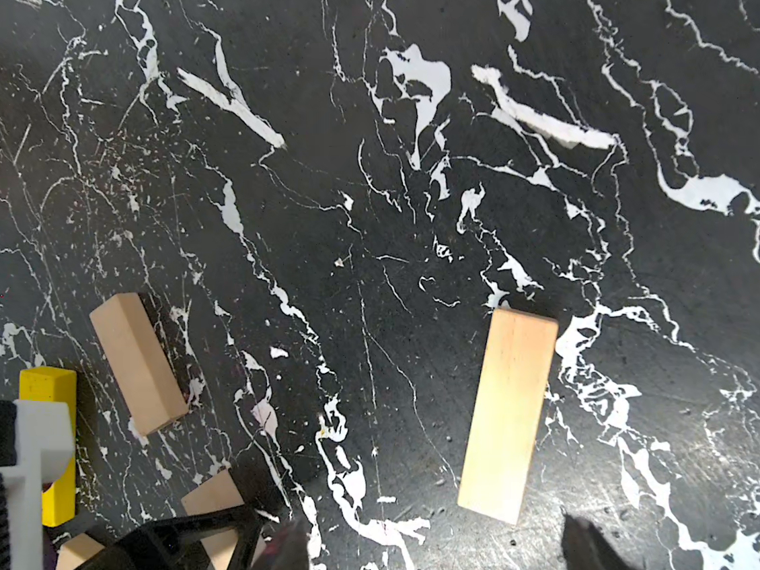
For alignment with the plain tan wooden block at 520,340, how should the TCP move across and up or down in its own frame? right 3.4 centimetres / down 2.3 centimetres
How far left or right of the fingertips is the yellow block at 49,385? left 24.3 centimetres
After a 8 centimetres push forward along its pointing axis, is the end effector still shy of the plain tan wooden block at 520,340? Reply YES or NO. YES
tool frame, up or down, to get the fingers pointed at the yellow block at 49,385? down
